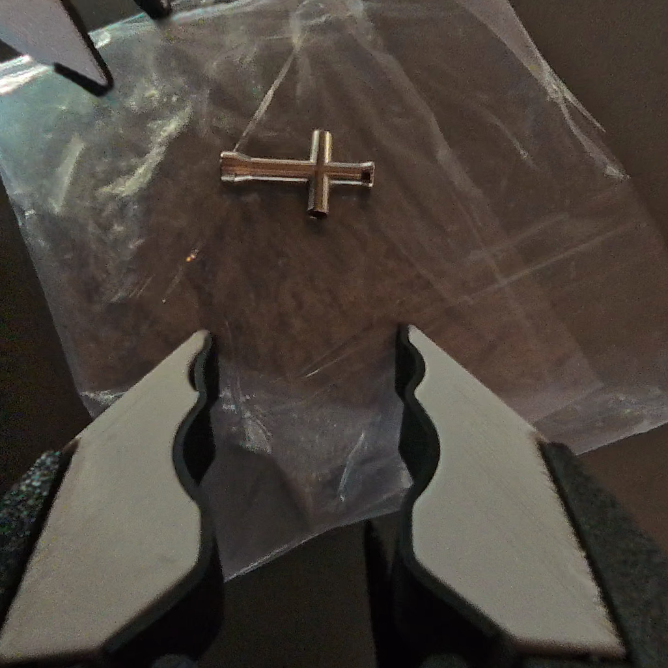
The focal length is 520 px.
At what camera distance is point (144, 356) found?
0.153 m

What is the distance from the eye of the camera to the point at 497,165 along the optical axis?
0.171 m

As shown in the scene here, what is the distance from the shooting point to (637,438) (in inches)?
5.85

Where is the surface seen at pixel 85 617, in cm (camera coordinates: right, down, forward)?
(-3.1, 3.6, 6.0)

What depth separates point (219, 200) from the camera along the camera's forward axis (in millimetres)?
165

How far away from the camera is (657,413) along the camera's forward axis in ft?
0.494

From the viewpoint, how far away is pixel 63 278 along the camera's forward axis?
6.24 inches

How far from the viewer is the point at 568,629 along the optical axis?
61 millimetres

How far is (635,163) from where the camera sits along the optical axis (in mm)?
172

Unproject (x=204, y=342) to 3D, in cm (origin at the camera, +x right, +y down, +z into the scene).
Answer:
(-3.1, 0.3, 12.3)

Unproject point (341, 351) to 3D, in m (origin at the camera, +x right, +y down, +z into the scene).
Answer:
(0.001, 0.007, 0.154)

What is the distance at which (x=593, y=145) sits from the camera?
17.3cm
